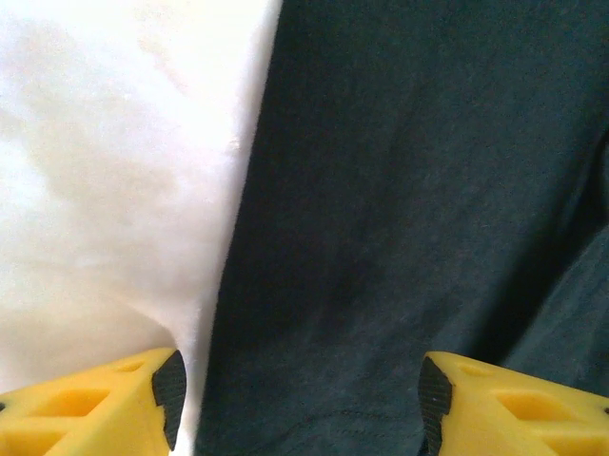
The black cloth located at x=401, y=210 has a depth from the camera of 11 centimeters.
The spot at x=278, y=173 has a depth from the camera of 9 centimeters.
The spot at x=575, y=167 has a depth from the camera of 13 centimeters.
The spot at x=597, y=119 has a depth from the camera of 13 centimeters.
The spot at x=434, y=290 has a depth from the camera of 12 centimeters.
